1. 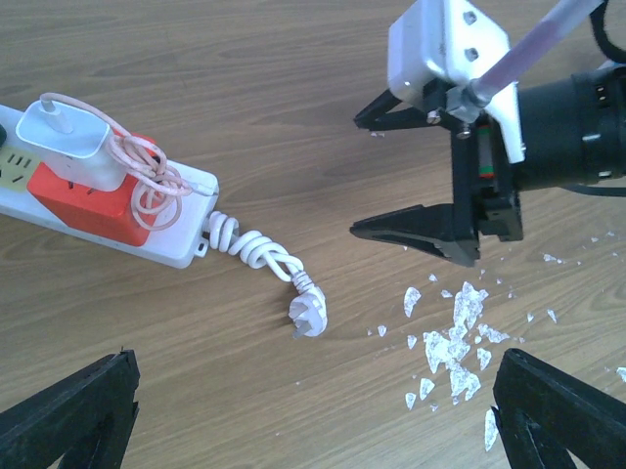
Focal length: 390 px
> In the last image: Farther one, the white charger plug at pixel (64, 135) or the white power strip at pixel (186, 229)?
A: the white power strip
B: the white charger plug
A
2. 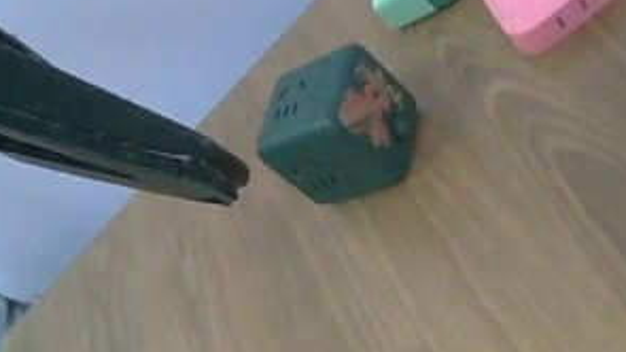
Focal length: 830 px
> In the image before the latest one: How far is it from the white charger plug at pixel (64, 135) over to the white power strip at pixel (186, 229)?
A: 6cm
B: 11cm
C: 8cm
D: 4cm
B
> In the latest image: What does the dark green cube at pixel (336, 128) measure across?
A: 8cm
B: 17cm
A
